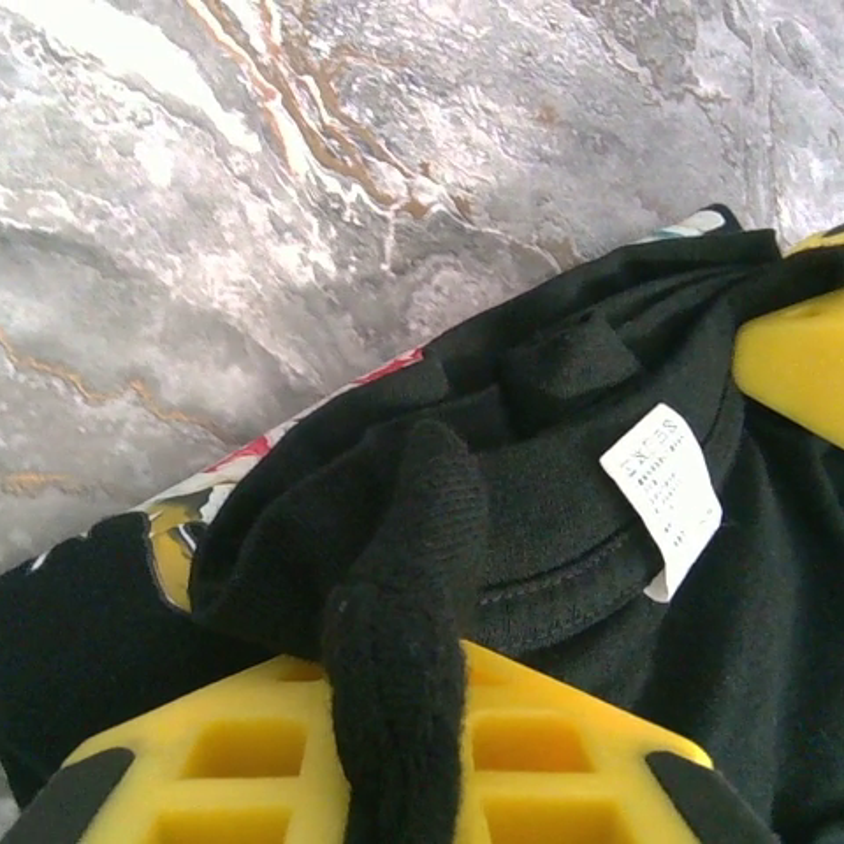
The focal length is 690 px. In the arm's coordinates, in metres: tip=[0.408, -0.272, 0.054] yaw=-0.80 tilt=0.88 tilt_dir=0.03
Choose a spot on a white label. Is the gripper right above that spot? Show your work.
White label: at (663, 498)
Where the gripper would land: (260, 649)
Error right in the picture ≈ 0.047 m
Error up in the picture ≈ 0.025 m
Picture right, in the arm's axes = (cos(yaw), sin(yaw)) = (cos(-0.80), sin(-0.80)) = (0.697, -0.717)
Picture up, in the arm's axes = (-sin(yaw), cos(yaw)) = (0.717, 0.697)
Move = error right × picture right + error up × picture up = 0.047 × (0.697, -0.717) + 0.025 × (0.717, 0.697) = (0.051, -0.016) m
Target = tip + move = (0.408, -0.272) + (0.051, -0.016) = (0.459, -0.288) m
Length of the move = √(0.051² + (-0.016)²) = 0.053 m
Lined up (within 0.02 m)? 0.053 ≥ 0.02, so no
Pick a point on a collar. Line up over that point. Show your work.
Collar: at (581, 572)
Where the gripper would land: (260, 649)
Error right in the picture ≈ 0.029 m
Error up in the picture ≈ 0.014 m
Picture right, in the arm's axes = (cos(yaw), sin(yaw)) = (cos(-0.80), sin(-0.80)) = (0.697, -0.717)
Picture up, in the arm's axes = (-sin(yaw), cos(yaw)) = (0.717, 0.697)
Move = error right × picture right + error up × picture up = 0.029 × (0.697, -0.717) + 0.014 × (0.717, 0.697) = (0.030, -0.011) m
Target = tip + move = (0.408, -0.272) + (0.030, -0.011) = (0.438, -0.283) m
Length of the move = √(0.030² + (-0.011)²) = 0.032 m
Lined up before the move (within 0.02 m)? 0.032 ≥ 0.02, so no
